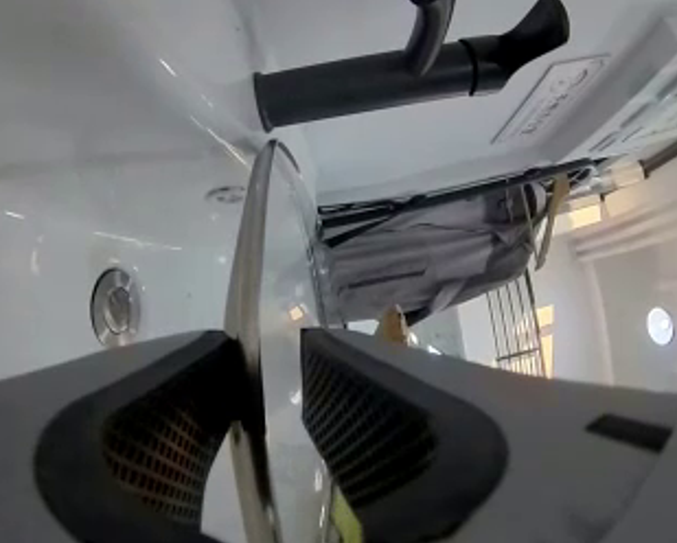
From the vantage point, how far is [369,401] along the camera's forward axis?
0.282 feet

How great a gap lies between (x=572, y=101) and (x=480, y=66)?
44.6cm

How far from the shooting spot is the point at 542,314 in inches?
178.42

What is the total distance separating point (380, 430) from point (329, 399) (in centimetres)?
2.2

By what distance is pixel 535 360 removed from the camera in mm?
4616

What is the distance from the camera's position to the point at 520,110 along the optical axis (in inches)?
18.32

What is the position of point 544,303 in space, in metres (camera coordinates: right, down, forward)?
(2.836, 0.567, 4.515)

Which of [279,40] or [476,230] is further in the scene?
[476,230]

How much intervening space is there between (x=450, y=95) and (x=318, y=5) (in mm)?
122

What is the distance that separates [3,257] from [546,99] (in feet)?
2.127

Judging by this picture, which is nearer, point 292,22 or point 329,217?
point 292,22

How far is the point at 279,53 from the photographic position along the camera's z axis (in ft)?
0.774

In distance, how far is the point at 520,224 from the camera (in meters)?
0.929

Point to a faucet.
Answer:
(426, 51)

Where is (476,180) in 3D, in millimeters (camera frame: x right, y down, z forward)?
(345, -205, 781)

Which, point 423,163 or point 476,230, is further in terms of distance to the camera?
point 476,230

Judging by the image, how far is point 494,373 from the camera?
3.25 inches

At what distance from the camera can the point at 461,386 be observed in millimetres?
78
